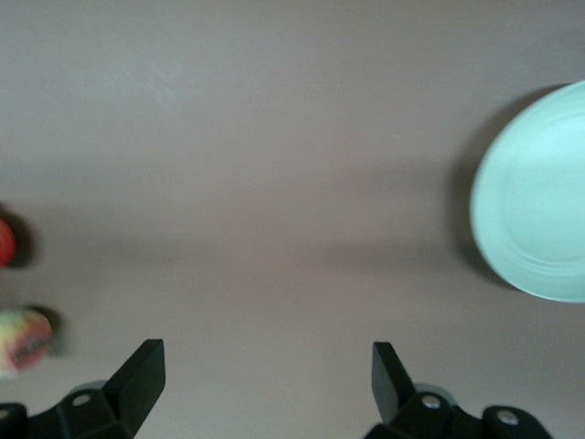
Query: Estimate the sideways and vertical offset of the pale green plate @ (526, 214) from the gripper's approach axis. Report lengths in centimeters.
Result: 25.3 cm right and 4.3 cm up
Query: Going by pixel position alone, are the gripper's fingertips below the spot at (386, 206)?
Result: yes
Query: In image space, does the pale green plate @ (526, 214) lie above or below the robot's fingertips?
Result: above
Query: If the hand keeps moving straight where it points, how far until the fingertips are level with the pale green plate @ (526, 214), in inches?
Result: 8.0 in
